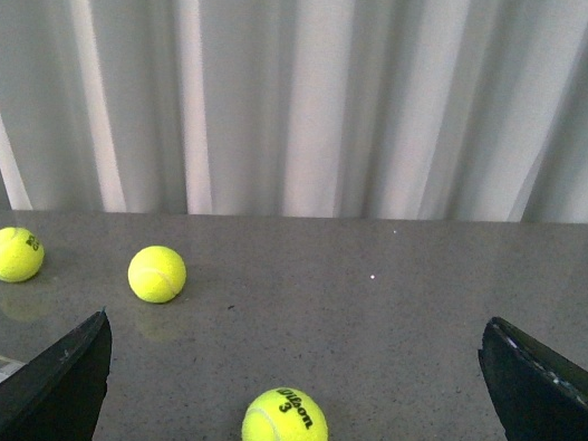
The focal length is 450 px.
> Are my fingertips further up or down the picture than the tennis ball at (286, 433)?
In the picture, the fingertips appear further up.
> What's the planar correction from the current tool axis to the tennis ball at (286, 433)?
Shift 0.6in right and 8.8in down.
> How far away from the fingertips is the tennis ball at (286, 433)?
10.2in in a straight line.
